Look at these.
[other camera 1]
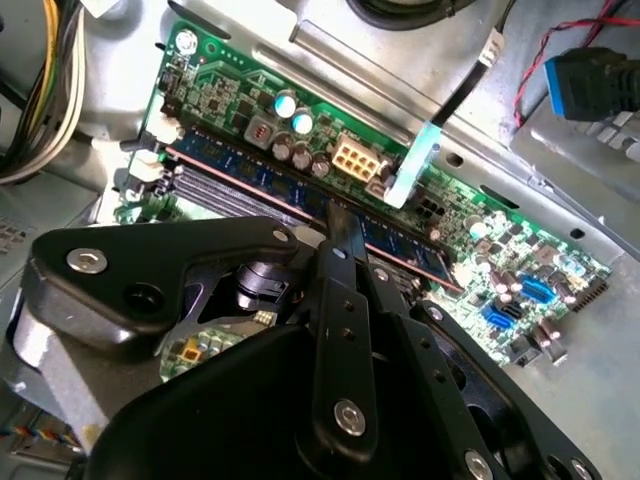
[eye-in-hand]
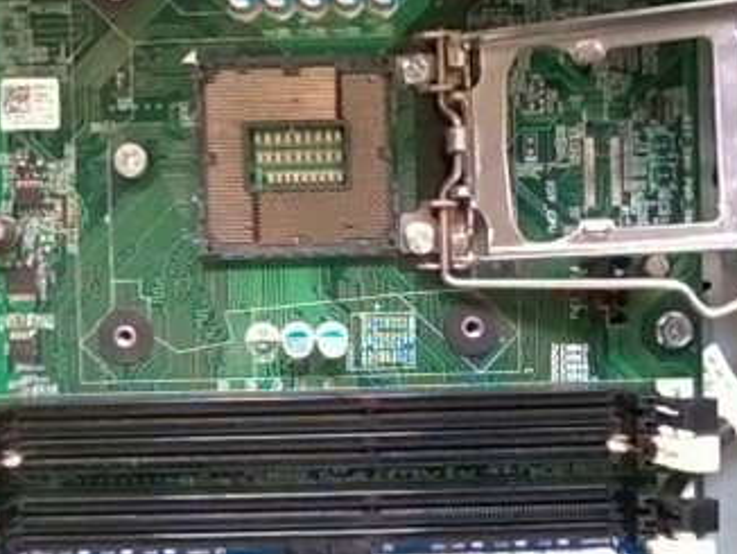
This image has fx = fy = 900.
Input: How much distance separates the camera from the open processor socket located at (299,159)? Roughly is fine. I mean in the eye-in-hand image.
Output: approx. 0.19m
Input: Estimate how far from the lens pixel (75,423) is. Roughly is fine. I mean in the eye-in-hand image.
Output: approx. 0.18m
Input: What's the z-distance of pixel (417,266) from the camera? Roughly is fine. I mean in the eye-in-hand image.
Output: approx. 0.19m
